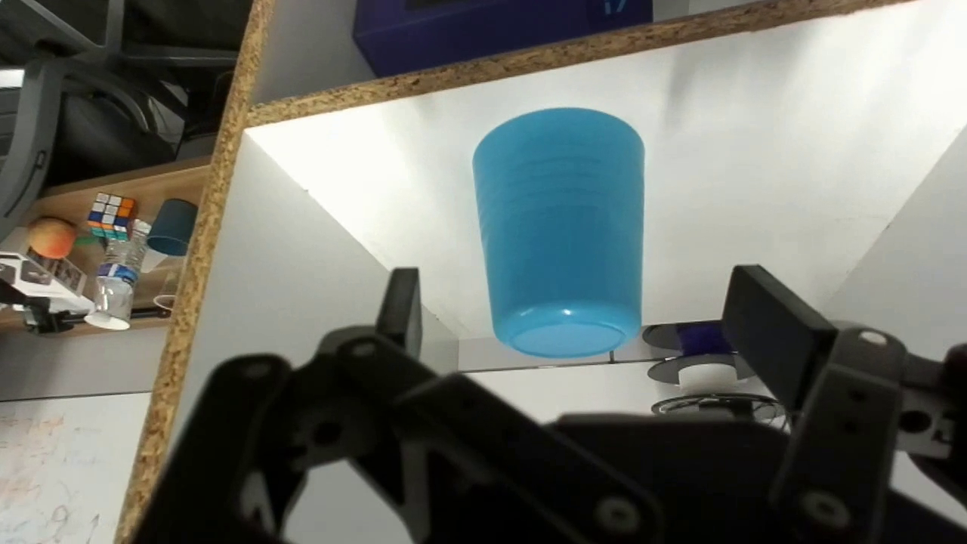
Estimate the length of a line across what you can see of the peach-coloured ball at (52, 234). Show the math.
Real size ≈ 7.2 cm
Edge pixels: (52, 217), (52, 259)
Size in the image = 259 − 217 = 42 px
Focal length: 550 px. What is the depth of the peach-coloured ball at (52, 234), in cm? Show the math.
Distance from the camera = focal length × real size / size in the image = 550 × 7.2 / 42 = 94.3 cm
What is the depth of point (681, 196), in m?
0.278
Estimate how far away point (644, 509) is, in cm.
6.7
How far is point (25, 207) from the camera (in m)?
0.869
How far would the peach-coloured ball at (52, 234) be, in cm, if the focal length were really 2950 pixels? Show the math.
Distance from the camera = focal length × real size / size in the image = 2950 × 7.2 / 42 = 505.7 cm
